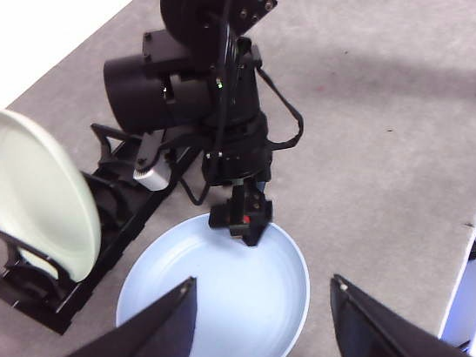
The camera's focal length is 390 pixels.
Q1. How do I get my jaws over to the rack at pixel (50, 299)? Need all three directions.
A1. Looks like 23.7 centimeters to the left, 17.6 centimeters down and 26.1 centimeters forward.

